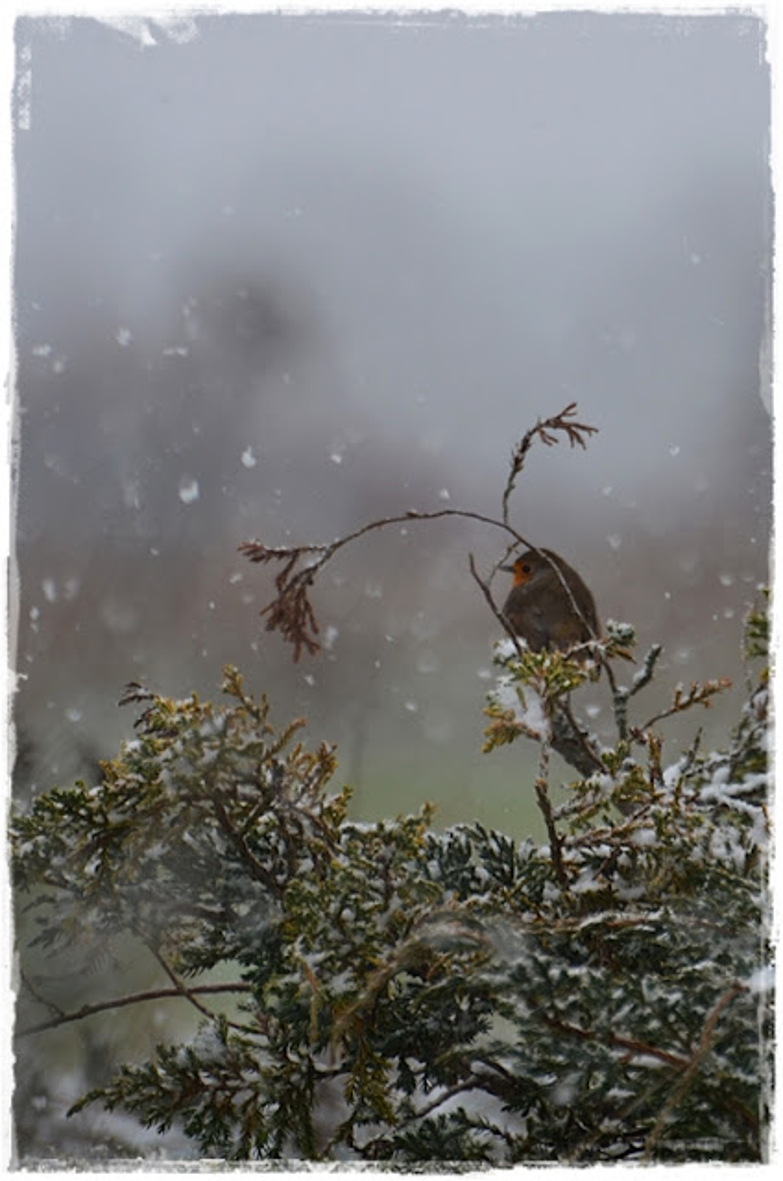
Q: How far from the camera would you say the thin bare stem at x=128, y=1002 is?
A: Maybe 137.1 centimetres.
